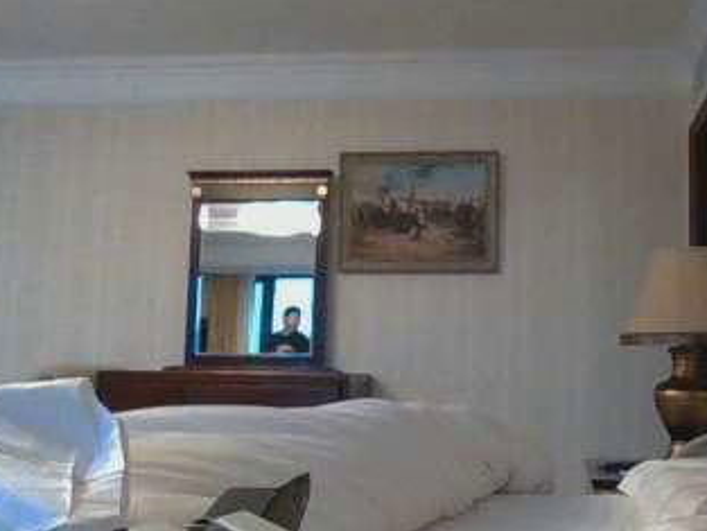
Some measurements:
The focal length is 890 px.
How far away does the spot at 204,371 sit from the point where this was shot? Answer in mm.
4022
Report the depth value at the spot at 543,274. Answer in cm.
422.5
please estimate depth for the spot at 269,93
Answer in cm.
464.1
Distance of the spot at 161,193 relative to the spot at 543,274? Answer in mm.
1987
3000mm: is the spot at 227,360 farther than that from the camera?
Yes.
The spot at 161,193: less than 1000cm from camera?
Yes.
